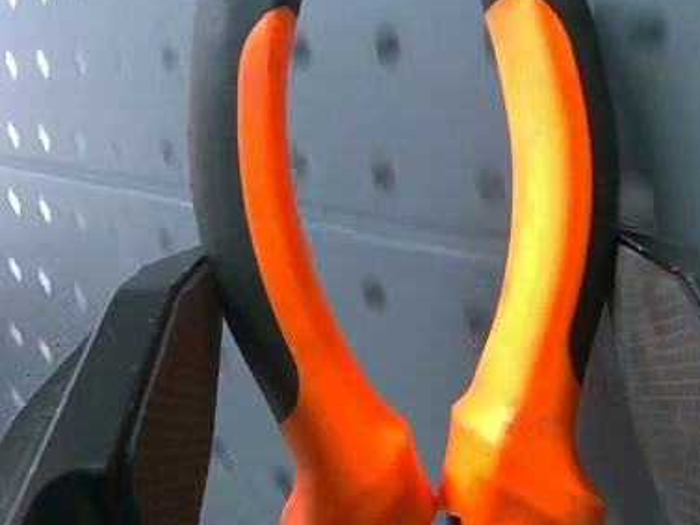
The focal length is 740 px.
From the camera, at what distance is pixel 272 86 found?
8.6 centimetres

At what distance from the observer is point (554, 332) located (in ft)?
0.281

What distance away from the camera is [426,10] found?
0.127 metres

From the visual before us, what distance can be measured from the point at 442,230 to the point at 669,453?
59 mm

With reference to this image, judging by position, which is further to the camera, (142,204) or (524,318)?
(142,204)

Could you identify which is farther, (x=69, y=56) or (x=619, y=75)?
(x=69, y=56)

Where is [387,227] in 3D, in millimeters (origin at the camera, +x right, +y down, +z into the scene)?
(7, -7, 141)

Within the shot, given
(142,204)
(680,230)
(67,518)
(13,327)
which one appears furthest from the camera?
(13,327)

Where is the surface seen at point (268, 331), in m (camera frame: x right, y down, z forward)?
(-0.009, 0.008, 0.085)

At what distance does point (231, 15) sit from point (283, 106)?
1.2 cm

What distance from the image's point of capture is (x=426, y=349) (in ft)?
0.451

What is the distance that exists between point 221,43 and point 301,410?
0.144 feet

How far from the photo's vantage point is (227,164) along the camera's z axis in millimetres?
85

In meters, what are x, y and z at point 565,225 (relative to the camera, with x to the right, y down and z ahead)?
(0.025, -0.004, 0.086)

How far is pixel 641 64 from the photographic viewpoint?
0.105 m

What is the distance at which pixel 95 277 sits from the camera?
215 mm

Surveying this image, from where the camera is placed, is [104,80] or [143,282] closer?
[143,282]

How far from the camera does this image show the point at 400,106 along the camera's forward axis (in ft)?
0.442

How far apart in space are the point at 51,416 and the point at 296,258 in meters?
0.031

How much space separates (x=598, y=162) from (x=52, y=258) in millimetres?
192

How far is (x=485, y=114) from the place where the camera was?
123 mm

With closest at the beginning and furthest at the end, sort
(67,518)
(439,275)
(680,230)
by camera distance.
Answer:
(67,518)
(680,230)
(439,275)

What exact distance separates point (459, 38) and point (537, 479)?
7.4 cm
